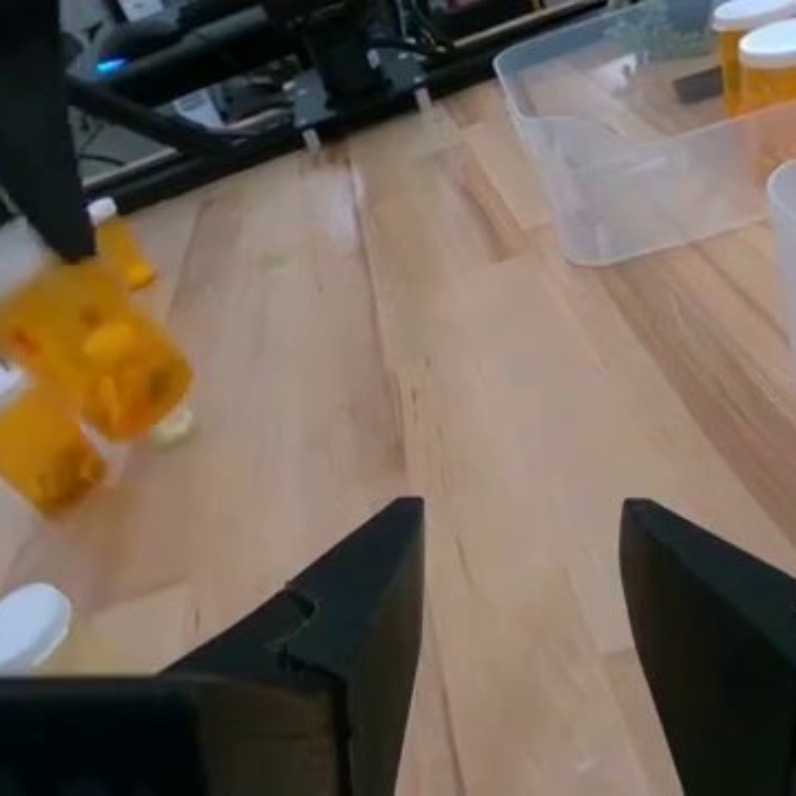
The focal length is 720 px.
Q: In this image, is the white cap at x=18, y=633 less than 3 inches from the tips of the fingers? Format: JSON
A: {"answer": false}
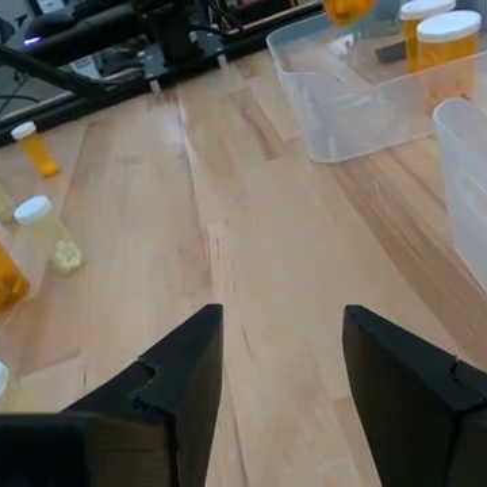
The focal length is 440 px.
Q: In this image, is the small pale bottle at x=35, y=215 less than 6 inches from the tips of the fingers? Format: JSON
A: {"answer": false}
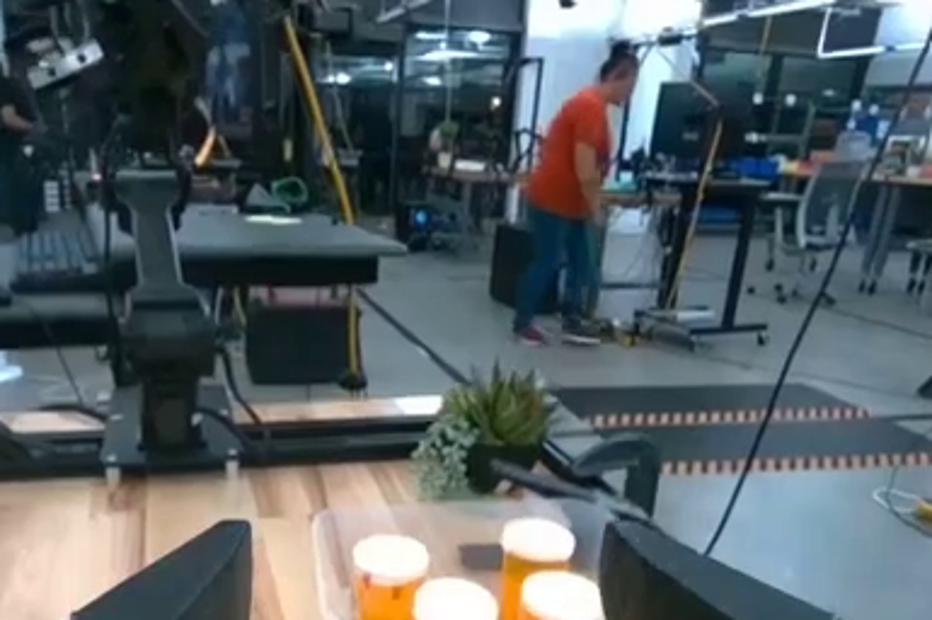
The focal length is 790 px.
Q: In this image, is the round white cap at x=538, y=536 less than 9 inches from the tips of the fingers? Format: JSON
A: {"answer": false}
